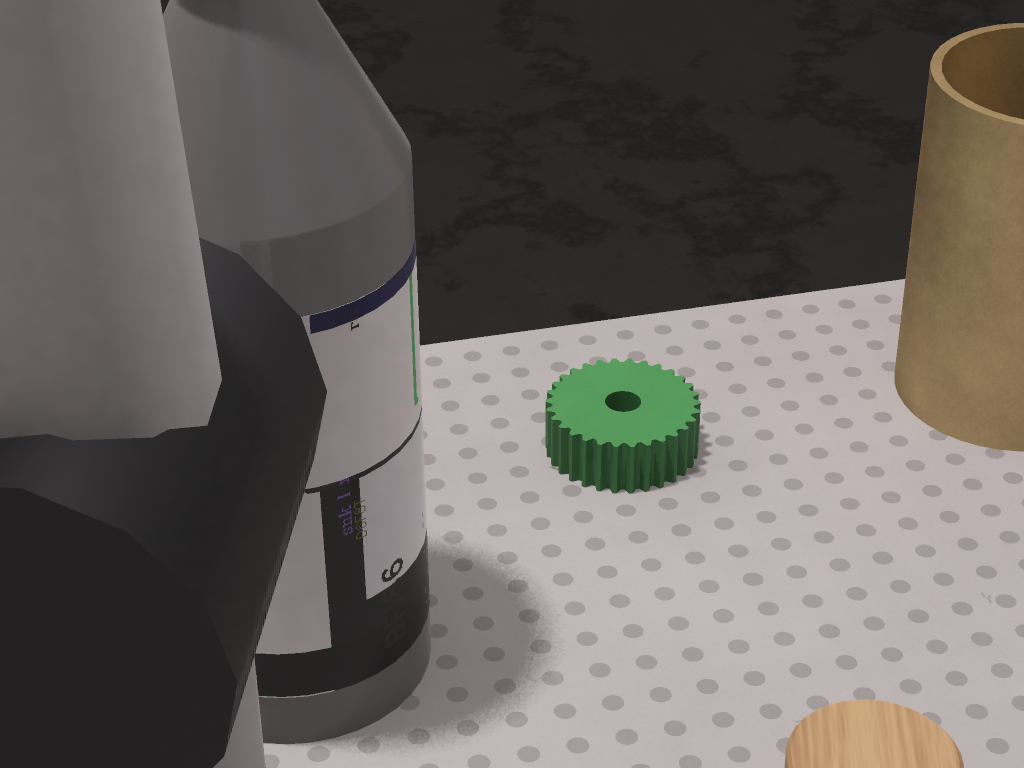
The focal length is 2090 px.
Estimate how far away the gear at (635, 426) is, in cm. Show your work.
Actual size ≈ 4.3 cm
Edge pixels: (545, 422), (698, 430)
Size in the image = √((698 - 545)² + (430 - 422)²) = 153 px
Depth = focal length · actual size / size in the image = 2090 · 4.3 / 153 = 58.7 cm
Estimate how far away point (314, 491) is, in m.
0.458
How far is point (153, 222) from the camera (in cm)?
27.3
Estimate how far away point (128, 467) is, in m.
0.278
